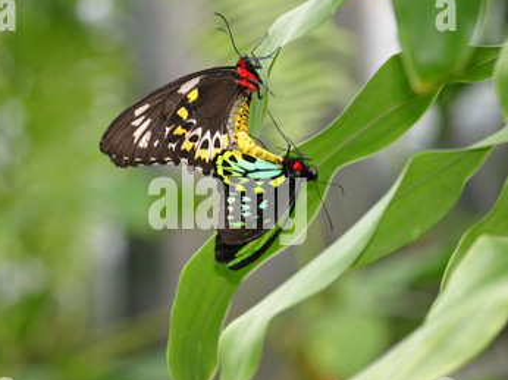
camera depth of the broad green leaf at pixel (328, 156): 60.4 centimetres
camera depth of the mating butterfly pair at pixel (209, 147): 58.4 centimetres
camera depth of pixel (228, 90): 58.9 centimetres
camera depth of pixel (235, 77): 58.1 centimetres
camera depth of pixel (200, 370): 62.9 centimetres
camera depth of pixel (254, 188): 56.7 centimetres
